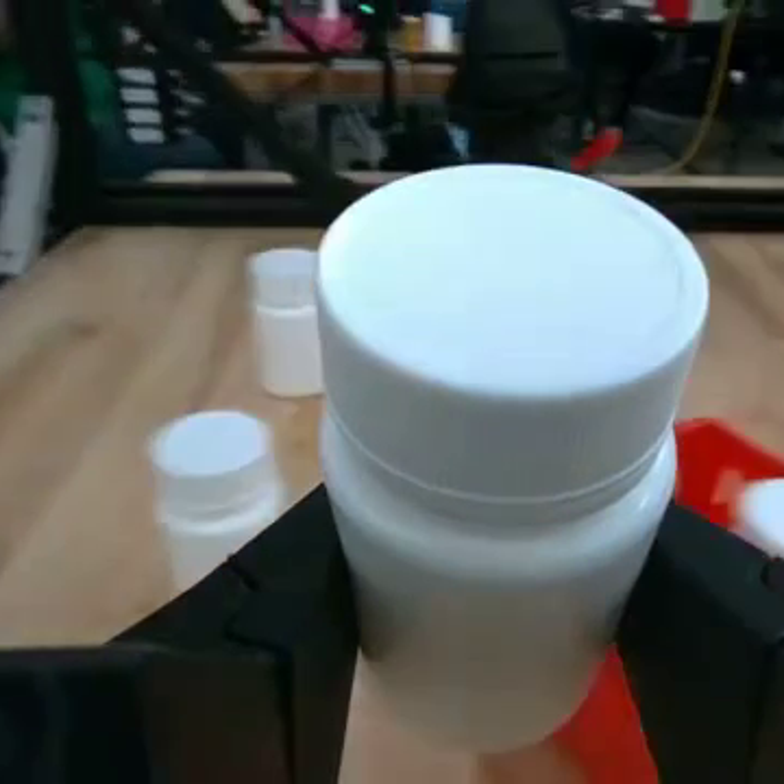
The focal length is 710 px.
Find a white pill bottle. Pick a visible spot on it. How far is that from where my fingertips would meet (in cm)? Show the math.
Where the fingertips would meet: pixel (496, 509), depth ~ 10.9 cm
White pill bottle: pixel (515, 284), depth ~ 6.0 cm
Ahead = object depth - fingertip depth = 6.0 - 10.9 = -4.9 cm
Right of the fingertips ~ -0.3 cm
Down from the fingertips ~ -2.7 cm
Total distance = sqrt(ahead**2 + right**2 + down**2) = sqrt((-4.9)**2 + (-0.3)**2 + (-2.7)**2) = 5.6 cm
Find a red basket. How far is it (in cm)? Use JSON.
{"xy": [724, 460], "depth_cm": 25.4}
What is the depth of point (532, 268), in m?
0.062
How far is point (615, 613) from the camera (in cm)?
8.1
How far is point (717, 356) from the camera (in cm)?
41.9
